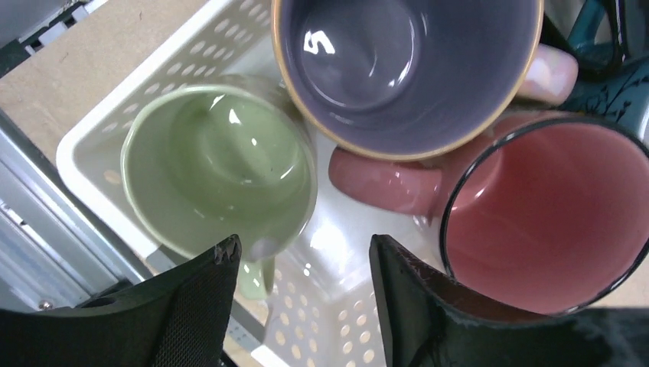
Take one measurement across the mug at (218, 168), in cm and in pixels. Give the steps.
True span ≈ 8.5 cm
Endpoints: (133, 123), (310, 216)
Span in the image = √((310 − 133)² + (216 − 123)²) = 200 px
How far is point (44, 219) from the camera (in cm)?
24.5
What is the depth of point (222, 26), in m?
0.15
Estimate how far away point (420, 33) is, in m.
0.19
